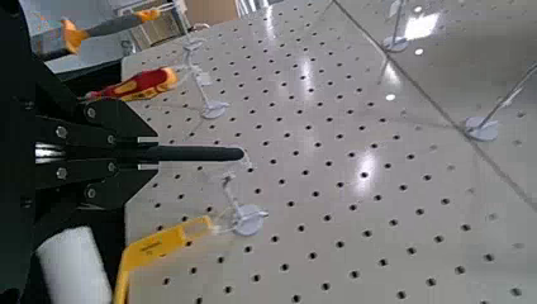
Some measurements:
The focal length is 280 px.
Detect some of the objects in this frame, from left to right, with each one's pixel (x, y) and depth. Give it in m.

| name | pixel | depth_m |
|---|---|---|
| orange gray handled tool | [66, 39] | 0.404 |
| white cylinder | [74, 271] | 0.248 |
| yellow plastic tool | [142, 252] | 0.269 |

